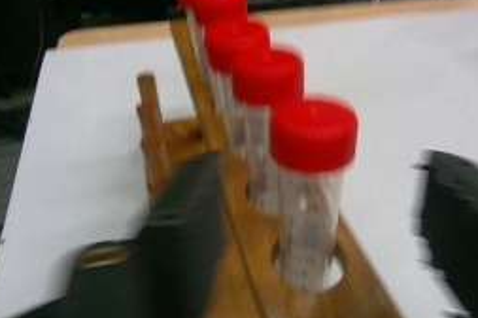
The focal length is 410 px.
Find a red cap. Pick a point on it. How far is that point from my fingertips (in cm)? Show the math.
Where the fingertips would meet: at (320, 196), depth: about 11.4 cm
Red cap: at (314, 123), depth: about 9.6 cm
Ahead = object depth - fingertip depth = 9.6 - 11.4 = -1.8 cm
Right of the fingertips: about -0.3 cm
Down from the fingertips: about -1.8 cm
Distance = sqrt(ahead^2 + right^2 + down^2) = sqrt((-1.8)^2 + (-0.3)^2 + (-1.8)^2) = 2.6 cm
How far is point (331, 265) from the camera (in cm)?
12.1
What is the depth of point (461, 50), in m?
0.44
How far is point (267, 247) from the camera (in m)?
0.12
